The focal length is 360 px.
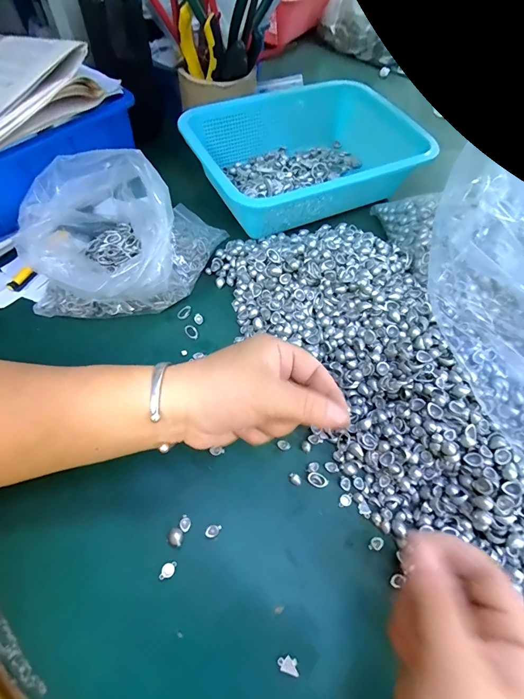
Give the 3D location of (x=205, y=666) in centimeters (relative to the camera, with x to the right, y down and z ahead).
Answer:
(-3.5, 19.6, 22.2)

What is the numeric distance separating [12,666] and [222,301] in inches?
11.99

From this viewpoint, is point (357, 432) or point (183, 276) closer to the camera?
point (357, 432)

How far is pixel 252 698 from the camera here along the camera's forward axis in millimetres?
214

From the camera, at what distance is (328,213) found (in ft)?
1.449

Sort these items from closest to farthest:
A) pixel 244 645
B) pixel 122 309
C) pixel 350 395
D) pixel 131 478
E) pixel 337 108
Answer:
pixel 244 645 → pixel 131 478 → pixel 350 395 → pixel 122 309 → pixel 337 108

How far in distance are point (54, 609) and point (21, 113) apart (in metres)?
0.399

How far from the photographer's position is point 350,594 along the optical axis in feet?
0.791

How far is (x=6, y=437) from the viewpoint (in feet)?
0.688

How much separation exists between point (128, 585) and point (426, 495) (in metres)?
0.218

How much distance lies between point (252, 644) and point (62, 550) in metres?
0.143

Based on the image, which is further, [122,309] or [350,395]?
[122,309]

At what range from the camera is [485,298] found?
1.090ft

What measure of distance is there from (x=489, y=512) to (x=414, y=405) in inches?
3.37

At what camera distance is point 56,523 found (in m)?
0.257

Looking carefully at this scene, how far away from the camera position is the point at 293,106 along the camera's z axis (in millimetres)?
469

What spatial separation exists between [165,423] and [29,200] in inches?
9.99

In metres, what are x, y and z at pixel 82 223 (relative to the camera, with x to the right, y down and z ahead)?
(-0.183, -0.129, 0.367)

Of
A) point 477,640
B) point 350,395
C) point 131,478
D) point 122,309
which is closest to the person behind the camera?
point 477,640

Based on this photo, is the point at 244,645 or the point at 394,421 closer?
the point at 244,645

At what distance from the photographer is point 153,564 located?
24.5 cm

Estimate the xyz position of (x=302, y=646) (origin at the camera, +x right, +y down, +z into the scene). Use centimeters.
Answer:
(2.6, 18.8, 22.8)

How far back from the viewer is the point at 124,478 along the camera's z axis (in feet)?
0.882
